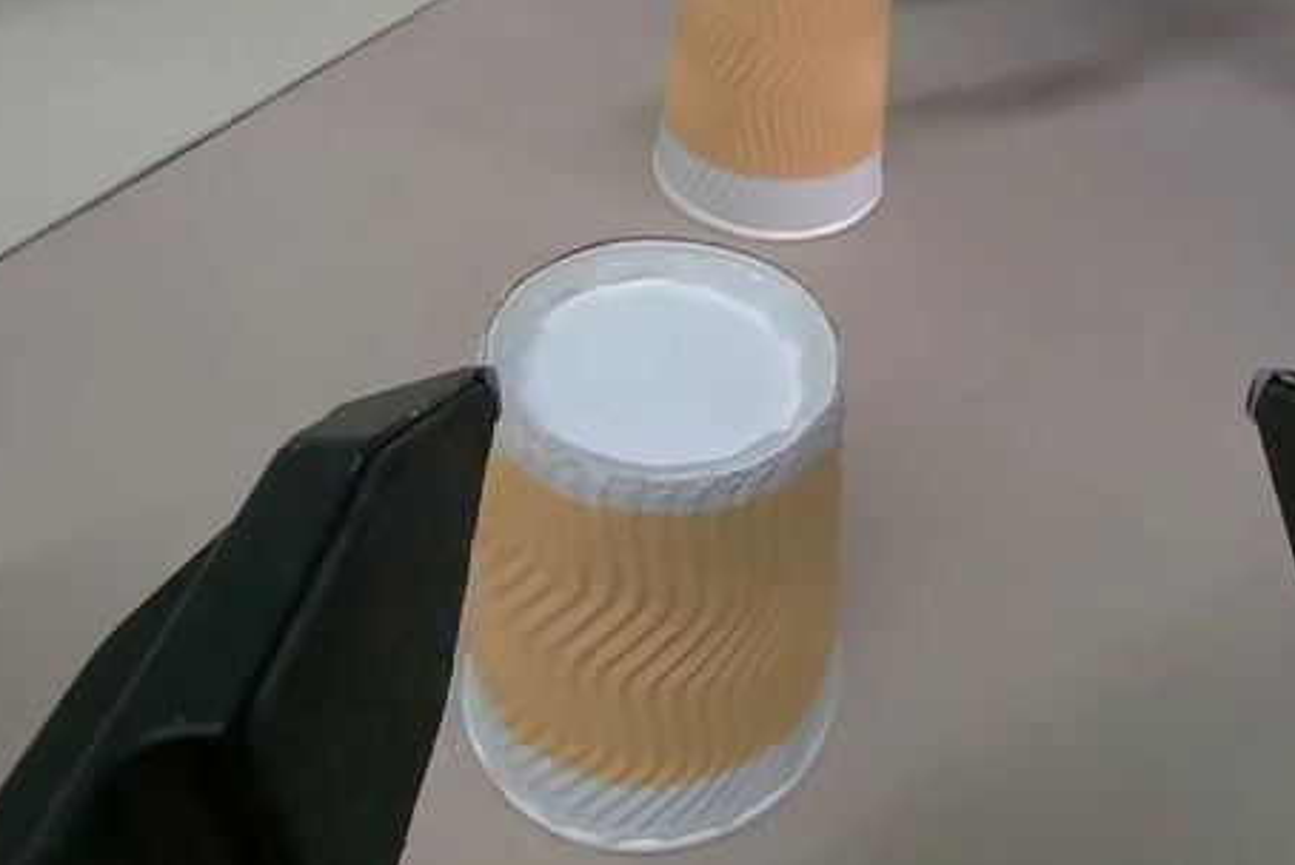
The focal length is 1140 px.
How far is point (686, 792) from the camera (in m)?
0.180
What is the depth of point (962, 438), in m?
0.265
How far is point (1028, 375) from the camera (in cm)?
28.4
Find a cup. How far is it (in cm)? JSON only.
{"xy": [654, 592], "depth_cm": 15.7}
